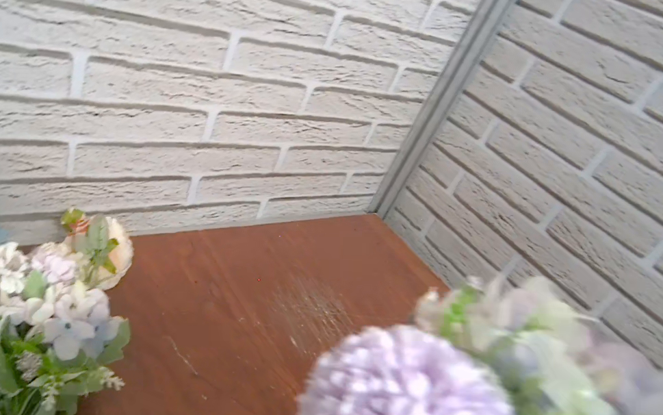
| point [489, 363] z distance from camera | 17.7 cm |
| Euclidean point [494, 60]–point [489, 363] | 70.8 cm |
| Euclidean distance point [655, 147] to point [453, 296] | 59.5 cm |
